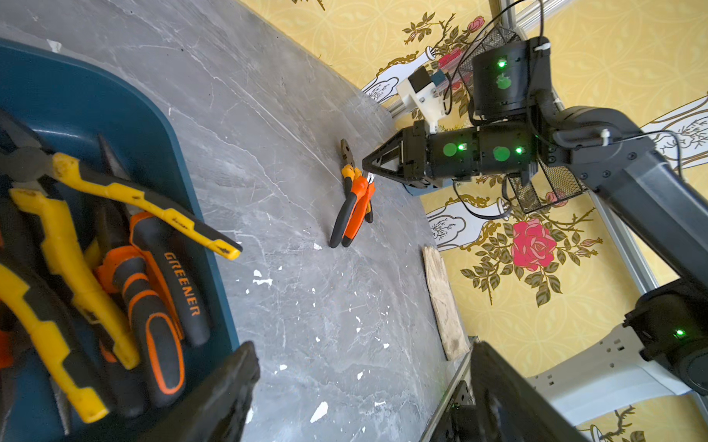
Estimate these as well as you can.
Question: Say the depth of point x=514, y=334.
1) 17.5 centimeters 2) 70.7 centimeters 3) 35.1 centimeters 4) 142.2 centimeters
Answer: 2) 70.7 centimeters

Question: Point x=392, y=375 and point x=217, y=346: which is further from the camera?
1) point x=392, y=375 2) point x=217, y=346
Answer: 1) point x=392, y=375

Question: What's the depth to point x=144, y=52?
1) 16.8 centimeters 2) 6.6 centimeters 3) 10.5 centimeters 4) 26.8 centimeters
Answer: 4) 26.8 centimeters

Question: Point x=74, y=286 further away than point x=387, y=266?
1) Yes 2) No
Answer: 2) No

Question: How far off is point x=63, y=432 from whoever took this picture?
1) 69.5 centimeters 2) 15.8 centimeters 3) 42.4 centimeters 4) 25.9 centimeters
Answer: 2) 15.8 centimeters

